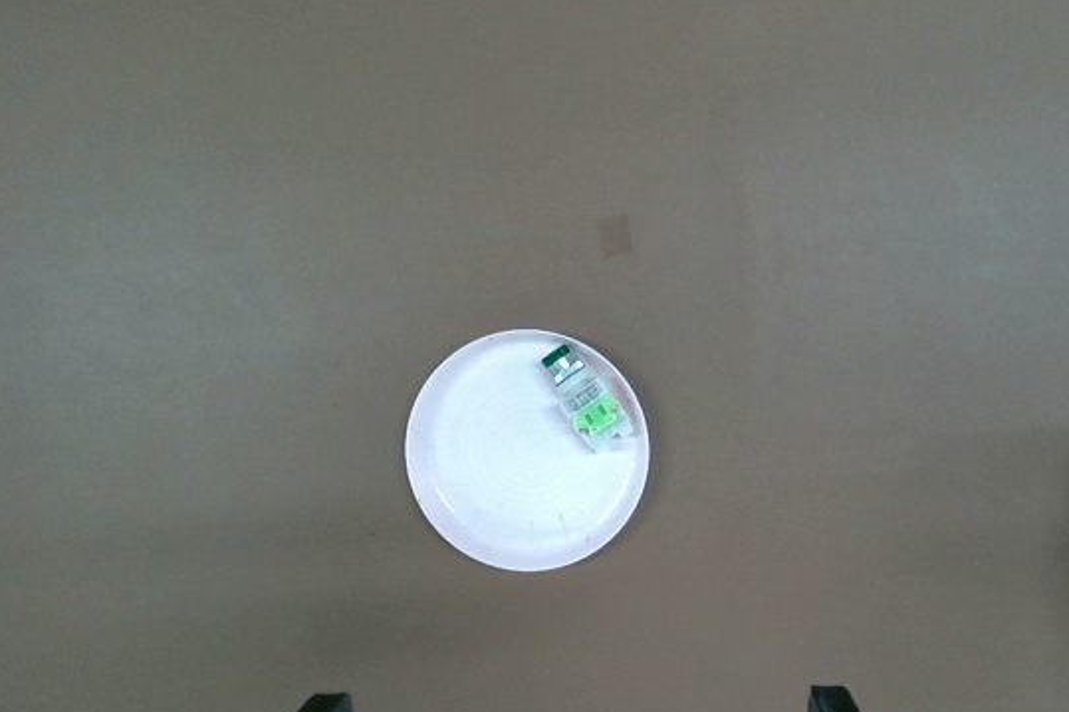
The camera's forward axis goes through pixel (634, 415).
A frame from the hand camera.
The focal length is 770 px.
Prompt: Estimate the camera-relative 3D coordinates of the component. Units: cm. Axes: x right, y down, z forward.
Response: (-3.9, -1.3, 56.9)

